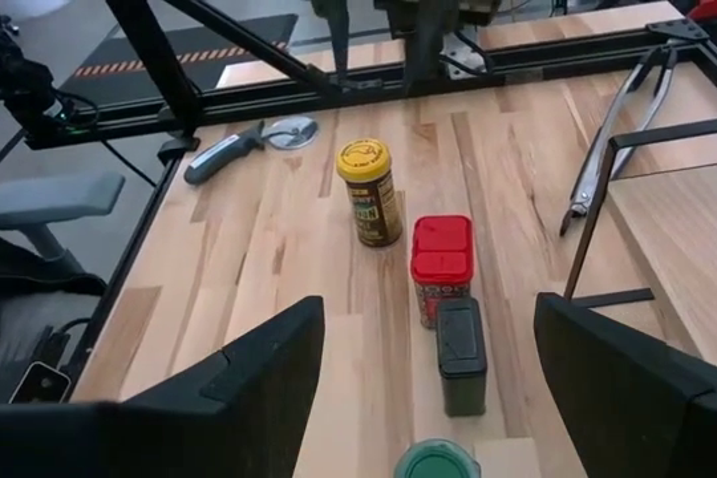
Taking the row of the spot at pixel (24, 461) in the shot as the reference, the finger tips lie above it.
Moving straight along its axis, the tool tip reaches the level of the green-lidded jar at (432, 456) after 75 mm.
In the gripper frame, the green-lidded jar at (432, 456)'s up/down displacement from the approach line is 129 mm down.
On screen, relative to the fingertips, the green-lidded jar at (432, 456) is lower.
